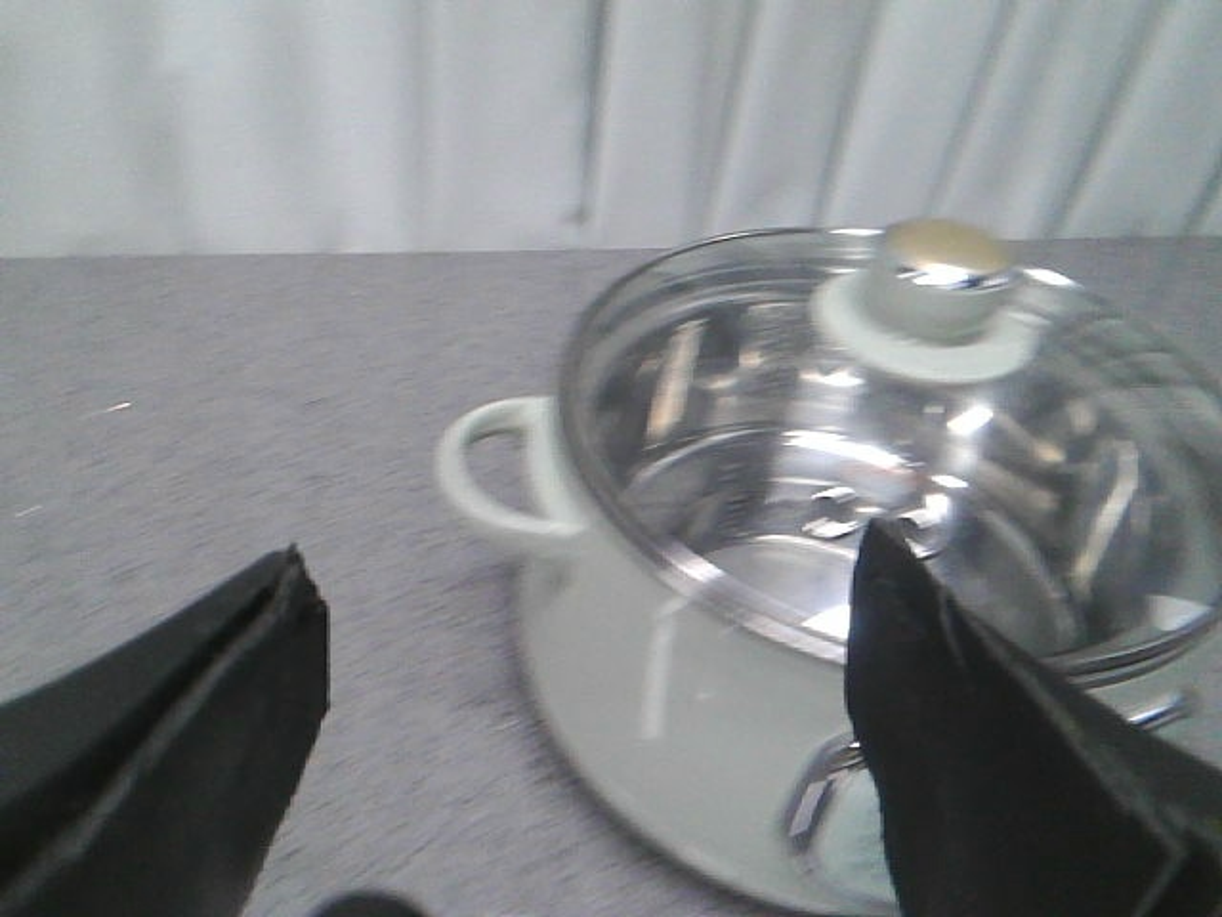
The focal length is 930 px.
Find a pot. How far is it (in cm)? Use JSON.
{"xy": [892, 352], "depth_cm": 29.3}
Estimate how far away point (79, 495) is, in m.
0.45
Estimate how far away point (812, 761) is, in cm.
25.5
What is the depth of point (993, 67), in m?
0.69
